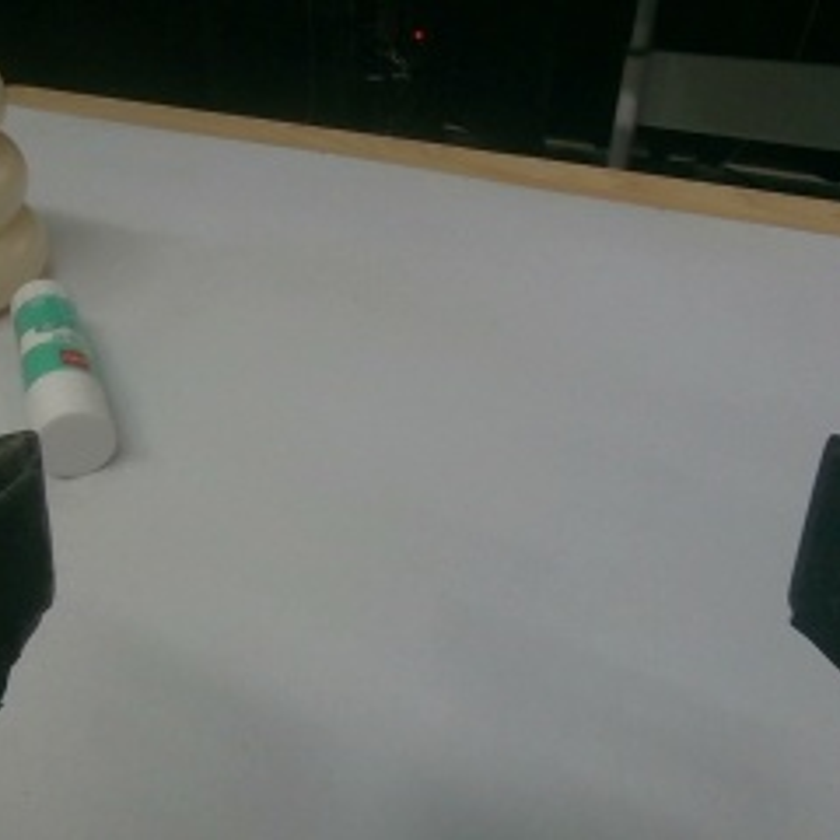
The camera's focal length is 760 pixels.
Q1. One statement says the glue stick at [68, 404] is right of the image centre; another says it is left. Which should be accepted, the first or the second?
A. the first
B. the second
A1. B.

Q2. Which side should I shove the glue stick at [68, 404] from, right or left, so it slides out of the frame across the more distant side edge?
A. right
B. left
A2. B.

